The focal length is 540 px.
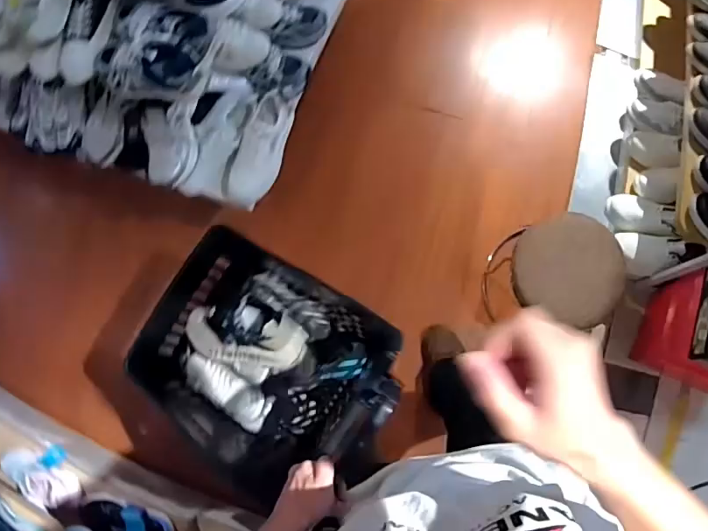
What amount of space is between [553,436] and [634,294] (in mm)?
1106

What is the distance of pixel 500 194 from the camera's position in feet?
4.53

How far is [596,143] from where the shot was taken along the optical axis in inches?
53.88

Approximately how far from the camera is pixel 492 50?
4.760ft

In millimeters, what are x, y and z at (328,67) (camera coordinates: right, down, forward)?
(-80, -567, 1476)

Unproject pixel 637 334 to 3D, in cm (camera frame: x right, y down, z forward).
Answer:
(74.1, 19.1, 126.8)

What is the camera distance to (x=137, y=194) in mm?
1532

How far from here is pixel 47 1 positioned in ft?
2.31

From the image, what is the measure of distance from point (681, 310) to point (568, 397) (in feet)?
3.37

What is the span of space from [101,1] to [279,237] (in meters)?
0.77

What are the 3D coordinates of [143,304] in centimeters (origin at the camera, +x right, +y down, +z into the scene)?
(-56.1, 10.5, 134.8)

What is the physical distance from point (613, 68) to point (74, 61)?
143.1cm

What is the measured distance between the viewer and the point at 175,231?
150.4cm

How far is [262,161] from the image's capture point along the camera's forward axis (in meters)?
1.05

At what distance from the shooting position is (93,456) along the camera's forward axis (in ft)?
3.72

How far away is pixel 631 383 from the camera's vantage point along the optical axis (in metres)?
1.32
